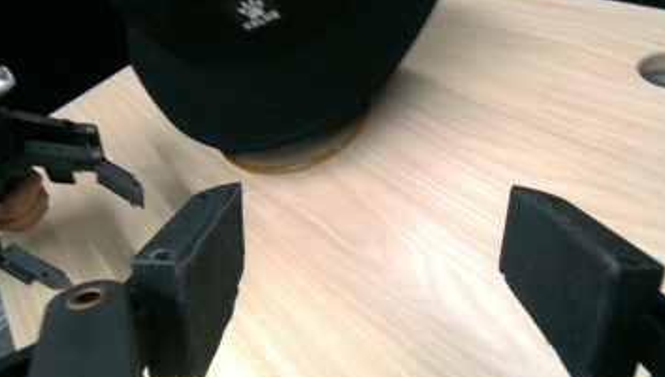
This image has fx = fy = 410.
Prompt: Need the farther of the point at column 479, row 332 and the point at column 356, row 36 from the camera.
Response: point at column 356, row 36

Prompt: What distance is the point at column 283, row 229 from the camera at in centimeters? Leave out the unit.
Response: 32.6

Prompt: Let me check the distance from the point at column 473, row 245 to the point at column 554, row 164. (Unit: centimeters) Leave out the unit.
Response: 9.1

